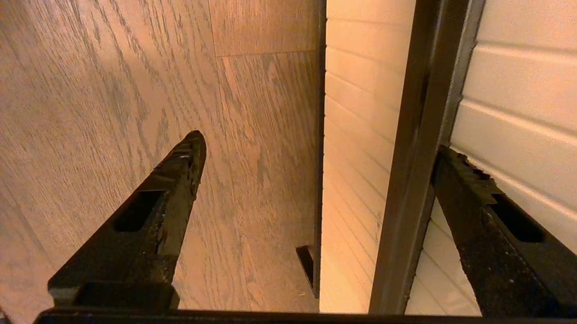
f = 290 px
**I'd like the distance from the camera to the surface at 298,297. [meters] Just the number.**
0.557

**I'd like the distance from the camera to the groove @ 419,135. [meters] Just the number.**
0.125

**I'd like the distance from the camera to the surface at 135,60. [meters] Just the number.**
0.304

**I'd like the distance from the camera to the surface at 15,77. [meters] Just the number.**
0.283

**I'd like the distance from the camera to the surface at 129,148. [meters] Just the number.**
0.344

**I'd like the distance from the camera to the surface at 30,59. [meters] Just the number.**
0.279

